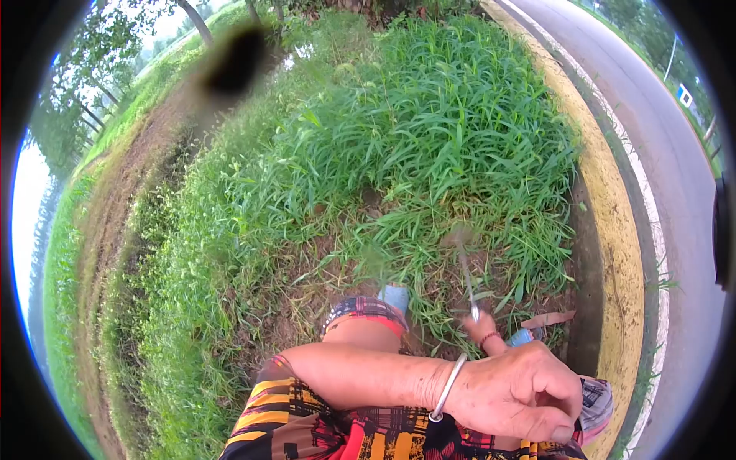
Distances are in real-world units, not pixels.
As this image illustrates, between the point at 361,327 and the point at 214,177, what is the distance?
5.727 ft

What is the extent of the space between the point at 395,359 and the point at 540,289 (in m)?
0.66

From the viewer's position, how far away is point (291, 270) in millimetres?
882

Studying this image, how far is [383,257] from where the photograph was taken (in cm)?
72.2

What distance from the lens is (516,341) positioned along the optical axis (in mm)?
535

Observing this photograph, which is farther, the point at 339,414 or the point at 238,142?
the point at 238,142

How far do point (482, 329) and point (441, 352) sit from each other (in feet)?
0.66

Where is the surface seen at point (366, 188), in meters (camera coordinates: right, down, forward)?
(-0.027, -0.171, 0.912)

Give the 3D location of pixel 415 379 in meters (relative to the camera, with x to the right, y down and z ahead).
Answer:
(0.034, 0.119, 0.162)

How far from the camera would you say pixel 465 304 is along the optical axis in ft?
2.19

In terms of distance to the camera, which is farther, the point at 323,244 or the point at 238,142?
the point at 238,142

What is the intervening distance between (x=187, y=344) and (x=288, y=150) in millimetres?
1021

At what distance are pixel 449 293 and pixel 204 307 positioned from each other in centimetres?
114.1

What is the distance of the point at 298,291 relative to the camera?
0.84 m

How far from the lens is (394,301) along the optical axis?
687mm

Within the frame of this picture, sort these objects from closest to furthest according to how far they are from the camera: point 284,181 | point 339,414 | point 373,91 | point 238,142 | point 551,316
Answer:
point 339,414 → point 551,316 → point 373,91 → point 284,181 → point 238,142

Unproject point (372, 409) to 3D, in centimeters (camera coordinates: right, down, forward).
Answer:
(-0.1, 19.6, 20.7)

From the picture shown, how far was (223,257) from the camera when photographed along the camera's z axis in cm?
107.8

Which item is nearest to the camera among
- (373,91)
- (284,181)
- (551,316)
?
(551,316)

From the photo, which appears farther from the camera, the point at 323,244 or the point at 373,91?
the point at 323,244

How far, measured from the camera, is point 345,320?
0.955 ft

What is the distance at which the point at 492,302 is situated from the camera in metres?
0.64

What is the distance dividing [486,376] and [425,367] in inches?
2.22
